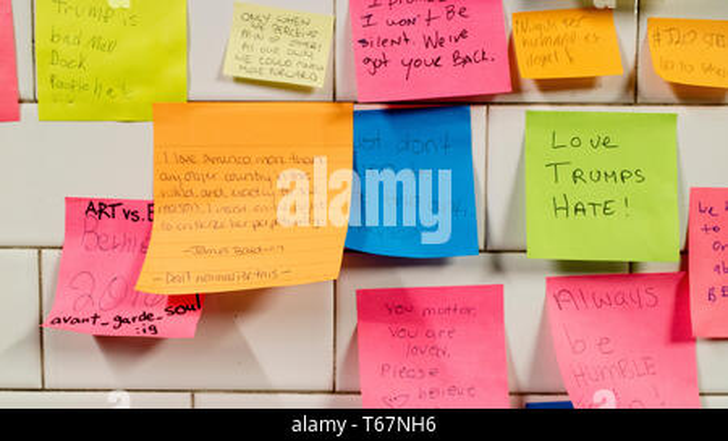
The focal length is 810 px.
Judging by the image, how wide do you think the pink sticky note at <114, 275> is?

8.1cm

Quick one: is the orange sticky note at <248, 196> under 26cm wide? Return a boolean.

True

What's the physical length of the white ceramic tile at <217, 344>?

14.9cm

the blue sticky note at <413, 183> how wide

7.5cm

Jaw opening for the green sticky note at <602, 186>?

8.5cm

What's the camera depth reading for the pink sticky note at <114, 275>?

41.4cm

